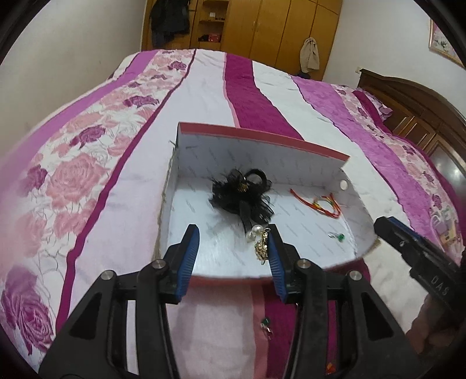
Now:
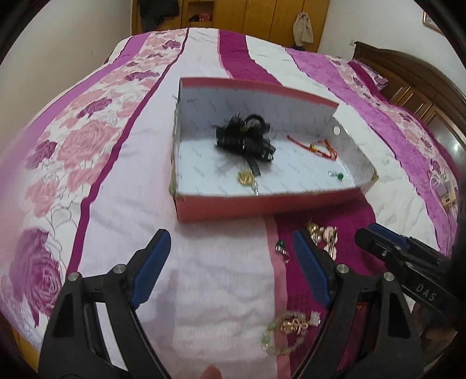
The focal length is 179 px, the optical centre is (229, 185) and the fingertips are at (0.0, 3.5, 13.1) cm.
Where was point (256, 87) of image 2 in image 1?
[262, 137]
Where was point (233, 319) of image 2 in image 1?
out of view
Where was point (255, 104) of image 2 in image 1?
[259, 155]
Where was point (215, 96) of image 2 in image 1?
[216, 144]
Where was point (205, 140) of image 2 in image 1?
[201, 191]
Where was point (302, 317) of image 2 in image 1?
out of view
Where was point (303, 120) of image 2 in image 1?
[309, 172]
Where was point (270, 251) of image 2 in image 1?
[254, 328]
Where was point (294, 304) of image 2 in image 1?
[273, 372]
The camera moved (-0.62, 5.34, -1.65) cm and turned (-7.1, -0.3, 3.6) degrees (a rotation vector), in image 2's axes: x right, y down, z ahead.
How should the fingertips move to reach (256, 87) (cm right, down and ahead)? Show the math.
In image 1: (262, 137)
Lens distortion: too large to triangulate
Estimated depth: about 22.7 cm
Right of the camera: about 3.8 cm
Down from the camera: about -14.2 cm
From the fingertips = (right, down, depth) - fingertips = (3.8, -14.2, 22.7) - (0.0, 3.5, 13.1) = (3.8, -17.7, 9.6) cm
Would closing now pinch that exact spot? no
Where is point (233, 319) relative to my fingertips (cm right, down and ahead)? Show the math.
In image 1: out of view, so can't triangulate
Estimated depth: about 12.0 cm
Right of the camera: about 0.3 cm
Down from the camera: about 11.2 cm
From the fingertips = (right, down, depth) - fingertips = (0.3, 11.2, 12.0) - (0.0, 3.5, 13.1) = (0.3, 7.7, -1.1) cm
Would closing now pinch that exact spot? no
